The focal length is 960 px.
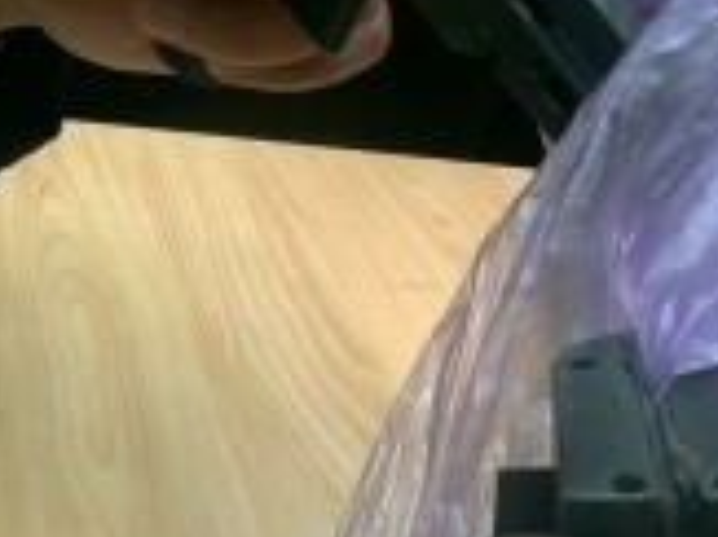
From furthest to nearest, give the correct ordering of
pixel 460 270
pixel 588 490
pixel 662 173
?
1. pixel 460 270
2. pixel 662 173
3. pixel 588 490

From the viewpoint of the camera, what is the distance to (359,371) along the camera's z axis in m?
0.46

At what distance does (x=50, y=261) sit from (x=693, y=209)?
0.39 m

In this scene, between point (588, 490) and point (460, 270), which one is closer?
point (588, 490)

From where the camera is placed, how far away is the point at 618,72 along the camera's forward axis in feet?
0.44

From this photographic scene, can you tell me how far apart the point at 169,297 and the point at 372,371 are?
0.326ft

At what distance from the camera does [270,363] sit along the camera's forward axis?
0.45 m

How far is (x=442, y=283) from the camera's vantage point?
542mm

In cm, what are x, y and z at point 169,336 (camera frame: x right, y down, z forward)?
(-8.0, 3.1, 44.6)

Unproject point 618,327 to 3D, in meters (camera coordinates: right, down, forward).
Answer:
(0.033, 0.008, 0.120)

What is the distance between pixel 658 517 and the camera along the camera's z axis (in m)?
0.07

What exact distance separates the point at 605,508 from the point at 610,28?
89mm

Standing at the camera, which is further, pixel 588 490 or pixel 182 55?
pixel 182 55

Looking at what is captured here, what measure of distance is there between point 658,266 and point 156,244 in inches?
15.98

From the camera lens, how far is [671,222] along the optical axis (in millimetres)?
126

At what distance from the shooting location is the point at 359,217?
0.58 meters

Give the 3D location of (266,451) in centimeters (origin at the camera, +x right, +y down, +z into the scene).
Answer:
(-3.6, 7.5, 40.0)

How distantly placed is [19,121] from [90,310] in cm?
16.2

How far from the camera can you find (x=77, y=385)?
16.07 inches

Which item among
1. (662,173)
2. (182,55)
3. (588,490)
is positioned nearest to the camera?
(588,490)

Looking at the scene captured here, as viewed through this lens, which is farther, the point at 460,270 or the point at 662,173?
the point at 460,270

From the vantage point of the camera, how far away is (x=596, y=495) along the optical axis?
7.3cm

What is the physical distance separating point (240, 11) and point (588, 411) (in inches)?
6.07
